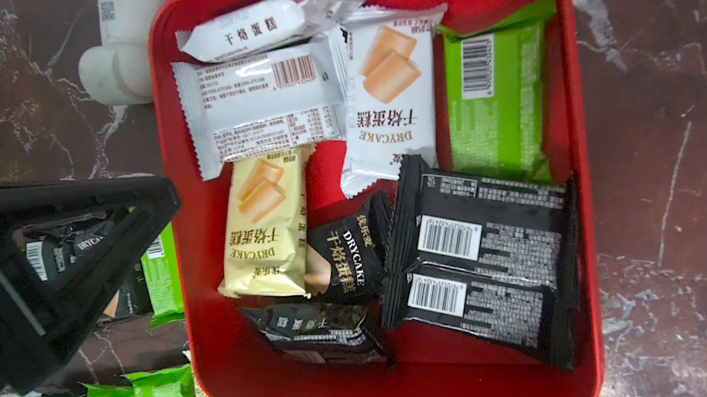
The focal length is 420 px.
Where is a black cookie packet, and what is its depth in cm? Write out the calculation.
Location: (482, 263)
Endpoints: (476, 335), (499, 180)
Span in the image = sqrt((499 - 476)^2 + (335 - 180)^2) = 157 px
Physical span: about 6.8 cm
Depth = focal length * physical span / span in the image = 420 * 6.8 / 157 = 18.2 cm
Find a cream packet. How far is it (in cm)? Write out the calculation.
Location: (387, 37)
Endpoints: (345, 100), (434, 100)
Span in the image = 434 - 345 = 89 px
Physical span: about 4.6 cm
Depth = focal length * physical span / span in the image = 420 * 4.6 / 89 = 21.7 cm
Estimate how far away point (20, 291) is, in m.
0.15
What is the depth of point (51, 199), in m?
0.15
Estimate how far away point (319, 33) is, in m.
0.21
